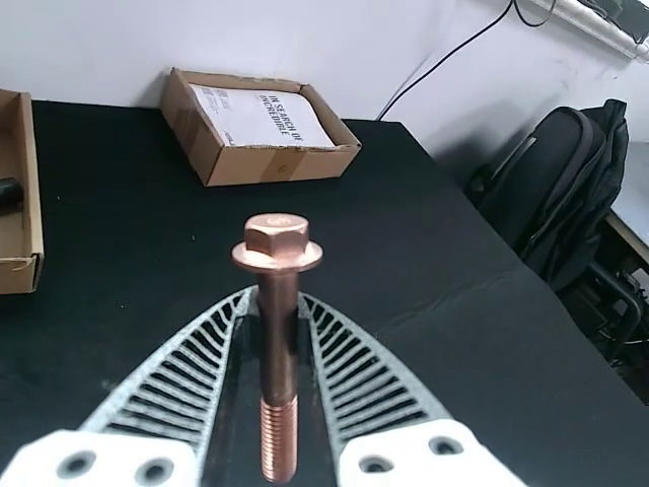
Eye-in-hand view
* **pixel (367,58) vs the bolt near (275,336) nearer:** The bolt near (275,336)
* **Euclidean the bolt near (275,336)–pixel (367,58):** 75.3 cm
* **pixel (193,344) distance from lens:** 10.6 cm
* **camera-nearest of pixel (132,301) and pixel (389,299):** Pixel (132,301)
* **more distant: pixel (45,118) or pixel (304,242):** Pixel (45,118)
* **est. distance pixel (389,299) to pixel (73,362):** 34.5 cm
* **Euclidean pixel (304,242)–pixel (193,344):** 3.8 cm
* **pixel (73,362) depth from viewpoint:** 35.4 cm
